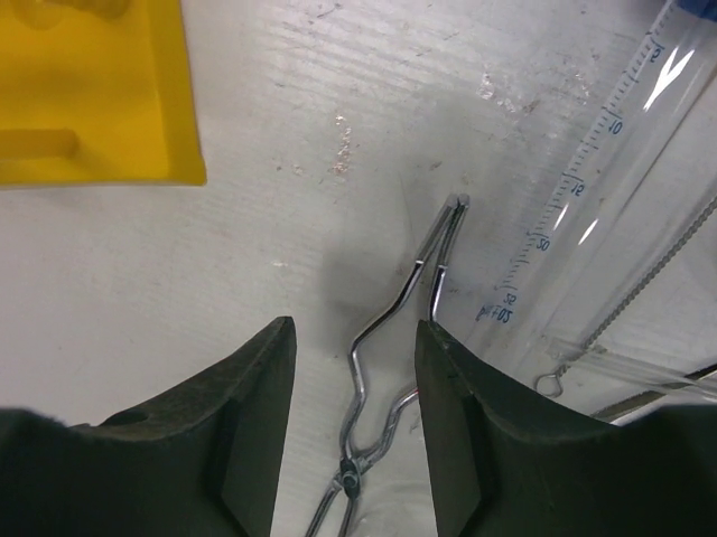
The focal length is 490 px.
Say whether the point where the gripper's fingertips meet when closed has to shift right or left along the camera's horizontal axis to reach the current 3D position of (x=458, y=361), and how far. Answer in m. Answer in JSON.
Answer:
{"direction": "right", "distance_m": 0.023}

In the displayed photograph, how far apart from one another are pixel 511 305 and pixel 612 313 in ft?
0.11

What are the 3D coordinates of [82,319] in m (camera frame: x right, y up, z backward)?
(-0.109, -0.020, -0.192)

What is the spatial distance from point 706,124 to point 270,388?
0.15 meters

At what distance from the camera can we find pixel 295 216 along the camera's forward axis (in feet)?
0.55

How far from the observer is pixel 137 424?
0.07 m

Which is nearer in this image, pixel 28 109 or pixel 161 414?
pixel 161 414

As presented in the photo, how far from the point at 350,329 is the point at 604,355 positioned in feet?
0.29

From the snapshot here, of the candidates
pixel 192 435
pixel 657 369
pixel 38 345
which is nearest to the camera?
pixel 192 435

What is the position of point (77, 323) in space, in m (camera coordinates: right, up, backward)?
(-0.111, -0.022, -0.192)

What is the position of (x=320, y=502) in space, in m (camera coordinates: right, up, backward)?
(-0.015, -0.097, -0.200)

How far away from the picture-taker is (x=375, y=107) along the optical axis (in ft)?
0.51

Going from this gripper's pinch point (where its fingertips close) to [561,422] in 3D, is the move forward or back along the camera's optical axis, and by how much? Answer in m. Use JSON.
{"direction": "back", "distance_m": 0.078}

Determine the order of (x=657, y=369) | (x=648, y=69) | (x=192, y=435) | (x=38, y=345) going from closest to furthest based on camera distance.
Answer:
1. (x=192, y=435)
2. (x=648, y=69)
3. (x=657, y=369)
4. (x=38, y=345)

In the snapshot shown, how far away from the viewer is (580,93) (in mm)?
146

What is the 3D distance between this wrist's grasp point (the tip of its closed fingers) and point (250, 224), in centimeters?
5.4

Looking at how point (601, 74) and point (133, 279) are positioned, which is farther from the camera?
point (133, 279)

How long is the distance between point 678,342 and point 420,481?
107mm

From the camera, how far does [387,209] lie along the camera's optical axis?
16.4 cm

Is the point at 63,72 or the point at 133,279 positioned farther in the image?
the point at 133,279

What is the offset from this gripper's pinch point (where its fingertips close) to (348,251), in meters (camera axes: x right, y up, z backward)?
(-0.002, 0.024, -0.020)

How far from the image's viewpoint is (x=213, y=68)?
0.16 metres

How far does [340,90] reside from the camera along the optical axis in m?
0.15

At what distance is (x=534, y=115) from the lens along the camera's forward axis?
0.490ft

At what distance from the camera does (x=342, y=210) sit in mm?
166

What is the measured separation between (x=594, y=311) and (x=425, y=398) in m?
0.08

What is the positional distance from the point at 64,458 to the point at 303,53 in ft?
0.47
